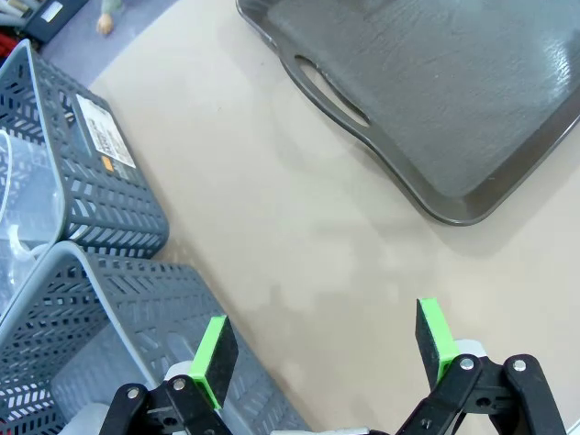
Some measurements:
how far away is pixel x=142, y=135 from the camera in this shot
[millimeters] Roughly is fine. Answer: 301
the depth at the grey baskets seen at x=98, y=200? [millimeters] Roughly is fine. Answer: 194
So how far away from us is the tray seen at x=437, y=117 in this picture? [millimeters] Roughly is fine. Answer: 231
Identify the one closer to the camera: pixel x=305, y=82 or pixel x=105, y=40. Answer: pixel x=305, y=82
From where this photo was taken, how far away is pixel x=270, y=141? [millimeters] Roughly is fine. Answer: 266
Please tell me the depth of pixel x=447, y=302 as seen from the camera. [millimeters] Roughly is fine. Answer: 219
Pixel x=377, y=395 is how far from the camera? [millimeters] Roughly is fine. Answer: 223
